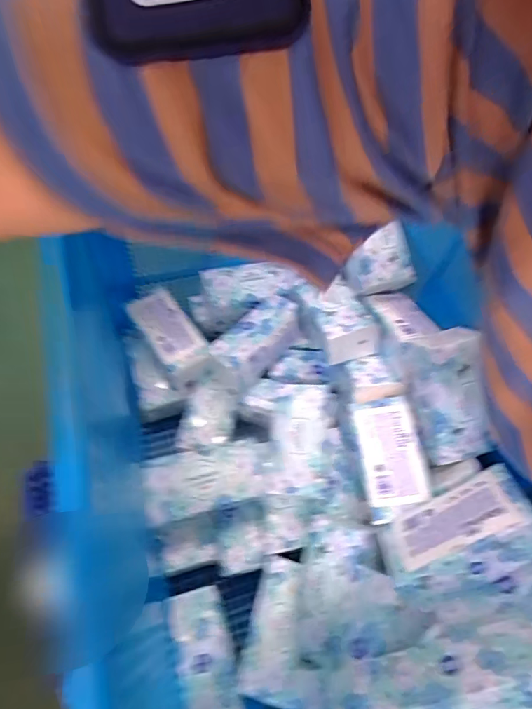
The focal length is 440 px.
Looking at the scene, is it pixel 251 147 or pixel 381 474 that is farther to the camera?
pixel 381 474

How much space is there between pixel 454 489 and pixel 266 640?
1.133 ft

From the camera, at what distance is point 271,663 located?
0.617 m

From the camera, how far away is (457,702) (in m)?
0.424

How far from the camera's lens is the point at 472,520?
0.509 meters

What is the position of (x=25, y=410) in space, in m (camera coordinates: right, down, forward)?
(-0.601, 0.140, 1.086)

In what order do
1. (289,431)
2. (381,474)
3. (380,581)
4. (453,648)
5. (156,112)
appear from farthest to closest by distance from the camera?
1. (289,431)
2. (381,474)
3. (380,581)
4. (453,648)
5. (156,112)

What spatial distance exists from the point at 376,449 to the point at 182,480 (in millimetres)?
289

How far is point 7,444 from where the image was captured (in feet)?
3.562

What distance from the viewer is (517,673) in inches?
16.23

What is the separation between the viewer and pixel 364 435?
647 mm

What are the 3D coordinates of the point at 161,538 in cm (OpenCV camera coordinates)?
(-16.1, 28.5, 67.6)

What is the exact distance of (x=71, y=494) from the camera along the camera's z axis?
0.761m

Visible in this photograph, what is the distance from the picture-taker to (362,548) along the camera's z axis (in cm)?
60.1

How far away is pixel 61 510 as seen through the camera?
29.91 inches

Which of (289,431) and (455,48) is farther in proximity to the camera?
(289,431)

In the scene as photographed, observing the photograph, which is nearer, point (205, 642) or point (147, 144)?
point (147, 144)

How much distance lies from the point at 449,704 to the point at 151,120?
1.797ft

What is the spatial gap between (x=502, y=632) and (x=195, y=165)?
539 millimetres

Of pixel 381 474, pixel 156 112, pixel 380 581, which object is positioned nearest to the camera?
pixel 156 112

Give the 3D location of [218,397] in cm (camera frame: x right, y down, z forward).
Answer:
(-8.8, 7.9, 80.3)

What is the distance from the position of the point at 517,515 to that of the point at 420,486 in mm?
141

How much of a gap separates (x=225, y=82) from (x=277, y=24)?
1.7cm
